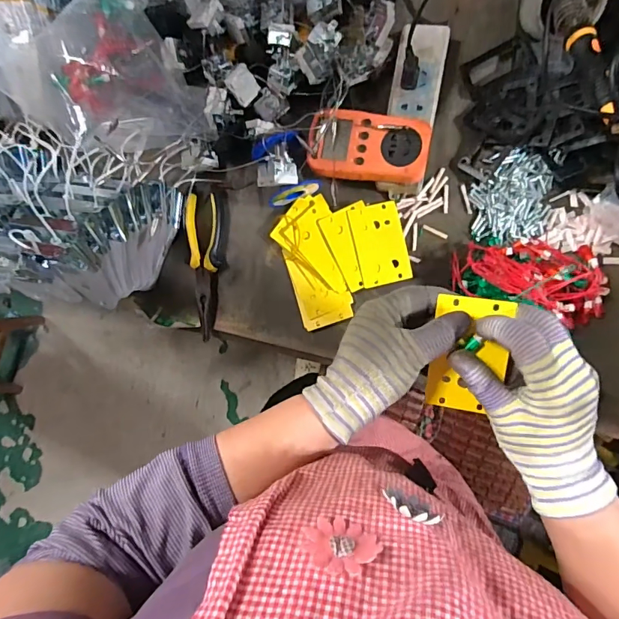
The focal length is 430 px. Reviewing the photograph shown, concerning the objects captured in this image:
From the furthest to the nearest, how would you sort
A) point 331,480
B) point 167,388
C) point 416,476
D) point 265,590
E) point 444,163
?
point 167,388, point 444,163, point 416,476, point 331,480, point 265,590

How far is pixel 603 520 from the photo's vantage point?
0.314 m

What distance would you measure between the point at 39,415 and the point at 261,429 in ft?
4.826

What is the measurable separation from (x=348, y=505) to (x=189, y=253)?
38.7 centimetres

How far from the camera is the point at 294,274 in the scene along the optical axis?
20.77 inches

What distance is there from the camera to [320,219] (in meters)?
0.514

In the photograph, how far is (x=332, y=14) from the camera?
495mm

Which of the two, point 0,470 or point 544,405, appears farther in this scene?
point 0,470

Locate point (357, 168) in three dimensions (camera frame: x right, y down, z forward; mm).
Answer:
(52, -152, 463)

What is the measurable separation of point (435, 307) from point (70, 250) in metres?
0.327

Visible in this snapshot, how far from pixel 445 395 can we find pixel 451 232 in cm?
22.4

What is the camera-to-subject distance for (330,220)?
0.512m

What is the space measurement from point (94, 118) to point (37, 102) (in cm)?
7.9

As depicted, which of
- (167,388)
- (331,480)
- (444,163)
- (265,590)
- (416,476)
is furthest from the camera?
(167,388)

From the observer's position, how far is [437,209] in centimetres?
50.8

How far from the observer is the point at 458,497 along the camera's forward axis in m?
0.584

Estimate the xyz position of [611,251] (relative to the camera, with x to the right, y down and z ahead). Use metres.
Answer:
(0.336, -0.064, 0.476)

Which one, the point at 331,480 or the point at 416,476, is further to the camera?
the point at 416,476

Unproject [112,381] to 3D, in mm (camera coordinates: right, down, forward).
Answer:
(-673, 244, 1462)

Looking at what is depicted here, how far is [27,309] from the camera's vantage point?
151.7 centimetres

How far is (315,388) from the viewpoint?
33.6cm

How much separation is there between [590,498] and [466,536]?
11.5 centimetres

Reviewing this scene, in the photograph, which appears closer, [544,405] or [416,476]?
[544,405]
